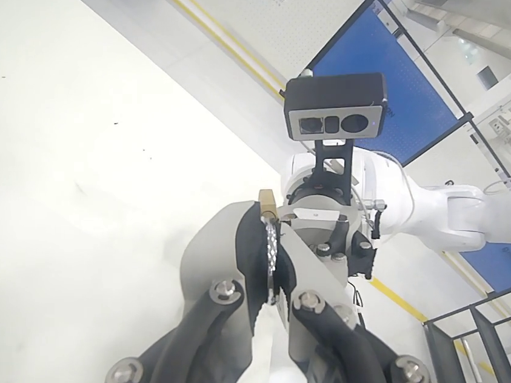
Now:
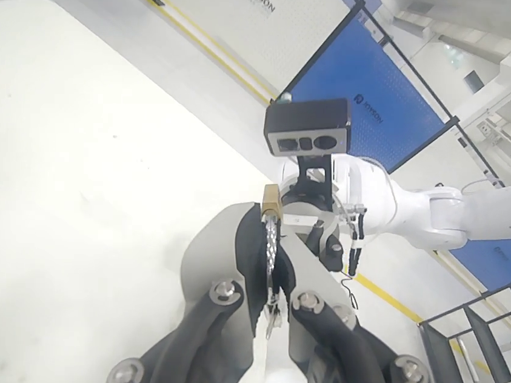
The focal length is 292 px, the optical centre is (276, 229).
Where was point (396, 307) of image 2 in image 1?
[400, 305]
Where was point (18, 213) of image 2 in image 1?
[10, 203]
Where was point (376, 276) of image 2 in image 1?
[384, 275]
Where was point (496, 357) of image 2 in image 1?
[501, 359]
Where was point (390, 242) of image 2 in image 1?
[401, 241]
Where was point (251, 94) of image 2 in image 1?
[261, 85]
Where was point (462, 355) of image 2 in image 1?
[466, 356]
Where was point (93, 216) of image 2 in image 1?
[91, 207]
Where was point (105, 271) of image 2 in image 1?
[102, 267]
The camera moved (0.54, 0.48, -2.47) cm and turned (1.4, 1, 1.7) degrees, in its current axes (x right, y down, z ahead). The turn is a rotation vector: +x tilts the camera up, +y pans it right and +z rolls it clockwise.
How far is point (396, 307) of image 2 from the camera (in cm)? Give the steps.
In image 1: (400, 305)
Lens distortion: small
Without the rotation = (400, 305) rotated by (-1.4, -1, -1.7) degrees = (397, 308)
Shift in x = 397 - 396 = 1 px, too small to triangulate
Estimated depth ≈ 235.2 cm
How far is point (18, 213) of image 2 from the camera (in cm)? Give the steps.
In image 1: (10, 203)
Lens distortion: too large to triangulate
Estimated depth ≈ 28.0 cm
